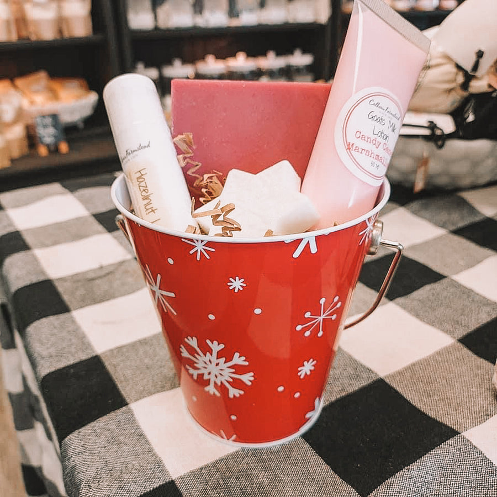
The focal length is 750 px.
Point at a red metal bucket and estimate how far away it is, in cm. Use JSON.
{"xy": [253, 316], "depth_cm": 28.4}
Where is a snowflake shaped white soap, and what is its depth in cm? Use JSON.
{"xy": [264, 202], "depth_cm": 30.0}
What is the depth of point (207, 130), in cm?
33.9
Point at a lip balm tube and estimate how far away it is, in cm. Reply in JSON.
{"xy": [147, 152], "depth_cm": 31.2}
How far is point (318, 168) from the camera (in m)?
0.31
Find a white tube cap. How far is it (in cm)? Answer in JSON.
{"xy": [131, 101], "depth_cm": 31.4}
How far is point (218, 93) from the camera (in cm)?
33.3
